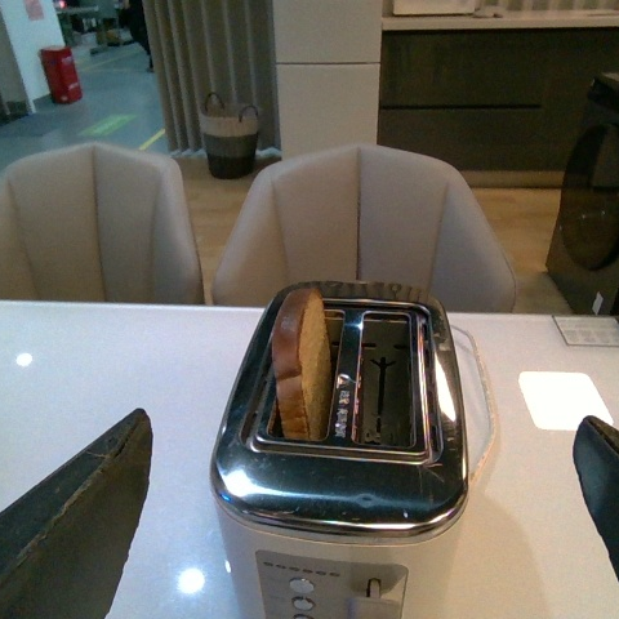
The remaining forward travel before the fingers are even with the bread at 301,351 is 20.4cm.
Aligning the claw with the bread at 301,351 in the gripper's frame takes 2.1cm left and 11.9cm down.
